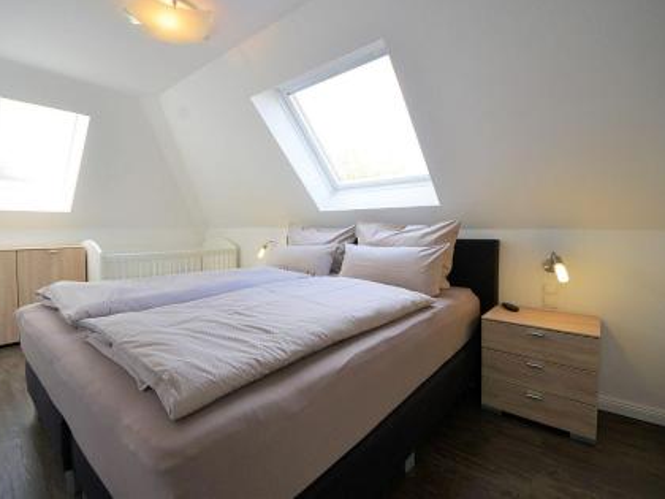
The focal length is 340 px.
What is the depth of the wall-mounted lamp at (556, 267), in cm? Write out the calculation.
Edge pixels: (544, 259), (569, 279)
Actual size ≈ 18.4 cm
Apparent size = sqrt((569 - 544)^2 + (279 - 259)^2) = 32 px
Distance = focal length * actual size / apparent size = 340 * 18.4 / 32 = 195.5 cm
